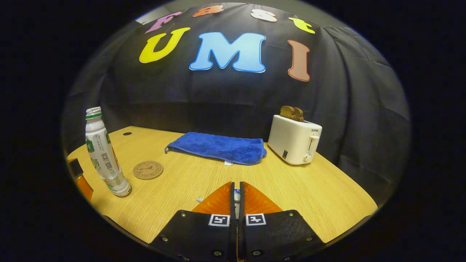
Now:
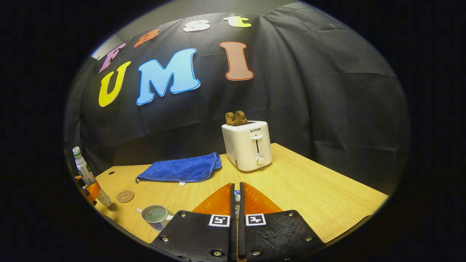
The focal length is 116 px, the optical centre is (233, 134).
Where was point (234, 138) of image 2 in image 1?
[295, 131]
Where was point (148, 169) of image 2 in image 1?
[181, 138]
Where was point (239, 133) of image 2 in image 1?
[302, 128]
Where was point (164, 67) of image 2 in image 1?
[229, 42]
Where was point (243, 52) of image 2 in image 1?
[306, 55]
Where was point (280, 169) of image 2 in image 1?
[317, 169]
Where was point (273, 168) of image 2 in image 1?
[312, 167]
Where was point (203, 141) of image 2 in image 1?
[248, 124]
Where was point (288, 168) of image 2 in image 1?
[324, 170]
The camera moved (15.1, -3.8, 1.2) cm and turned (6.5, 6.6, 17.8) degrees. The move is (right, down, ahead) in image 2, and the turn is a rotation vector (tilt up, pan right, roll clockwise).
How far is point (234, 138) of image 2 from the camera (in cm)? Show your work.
Match in image 1: (295, 131)
Lens distortion: too large to triangulate
Depth by eye ≈ 34.4 cm
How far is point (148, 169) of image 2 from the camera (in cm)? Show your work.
Match in image 1: (181, 138)
Lens distortion: too large to triangulate
Depth by eye ≈ 42.0 cm
